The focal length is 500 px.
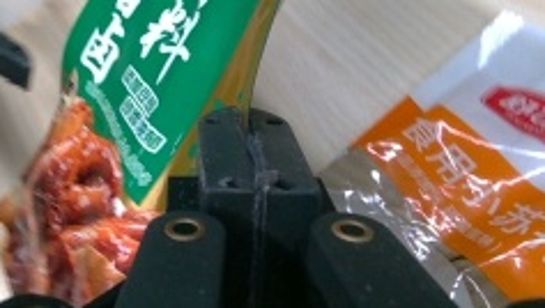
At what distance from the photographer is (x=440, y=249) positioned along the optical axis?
7.11 inches

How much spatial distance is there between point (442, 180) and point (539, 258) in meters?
0.038

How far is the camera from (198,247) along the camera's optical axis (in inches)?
2.69

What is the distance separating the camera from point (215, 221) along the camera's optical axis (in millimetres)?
74

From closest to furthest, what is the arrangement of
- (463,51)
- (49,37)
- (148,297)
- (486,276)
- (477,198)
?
(148,297)
(486,276)
(477,198)
(463,51)
(49,37)

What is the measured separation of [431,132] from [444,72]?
0.157 feet

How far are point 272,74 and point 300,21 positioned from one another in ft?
0.109

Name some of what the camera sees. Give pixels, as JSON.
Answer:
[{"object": "green packet", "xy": [185, 21]}]

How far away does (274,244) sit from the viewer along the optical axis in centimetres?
8.1

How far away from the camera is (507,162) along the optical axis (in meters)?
0.190

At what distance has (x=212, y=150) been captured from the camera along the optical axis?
92 millimetres

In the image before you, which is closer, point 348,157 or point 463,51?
point 348,157

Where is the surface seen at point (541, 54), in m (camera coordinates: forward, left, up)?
(0.227, -0.111, 0.043)

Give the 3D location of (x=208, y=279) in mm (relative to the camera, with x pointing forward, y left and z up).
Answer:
(62, 8, -15)

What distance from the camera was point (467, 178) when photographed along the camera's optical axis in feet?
0.625

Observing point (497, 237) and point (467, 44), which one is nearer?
point (497, 237)

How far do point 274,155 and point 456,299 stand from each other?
0.102 metres

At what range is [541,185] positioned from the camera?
185 mm
